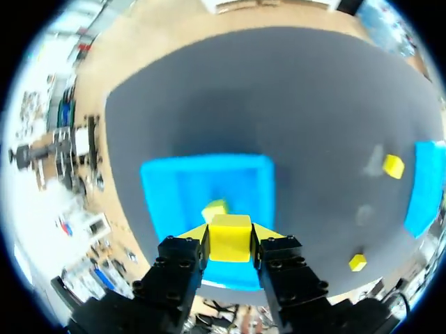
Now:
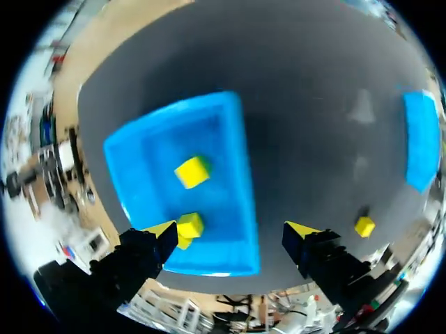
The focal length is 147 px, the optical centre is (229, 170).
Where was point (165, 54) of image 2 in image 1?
[202, 88]
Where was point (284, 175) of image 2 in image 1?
[296, 218]
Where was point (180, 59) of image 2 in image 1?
[218, 98]
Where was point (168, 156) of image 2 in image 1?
[198, 189]
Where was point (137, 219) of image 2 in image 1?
[163, 239]
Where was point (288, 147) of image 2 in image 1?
[304, 197]
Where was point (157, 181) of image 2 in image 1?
[184, 207]
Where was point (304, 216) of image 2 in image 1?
[307, 251]
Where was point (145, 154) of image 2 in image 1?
[176, 182]
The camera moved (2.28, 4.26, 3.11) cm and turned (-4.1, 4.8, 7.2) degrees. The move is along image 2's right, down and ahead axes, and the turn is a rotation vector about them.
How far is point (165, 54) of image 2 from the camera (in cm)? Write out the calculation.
Match in image 1: (202, 88)
Lens distortion: too large to triangulate
Depth ≈ 15.6 cm
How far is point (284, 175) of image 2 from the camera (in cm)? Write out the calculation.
Match in image 1: (296, 218)
Lens distortion: too large to triangulate
Depth ≈ 19.6 cm
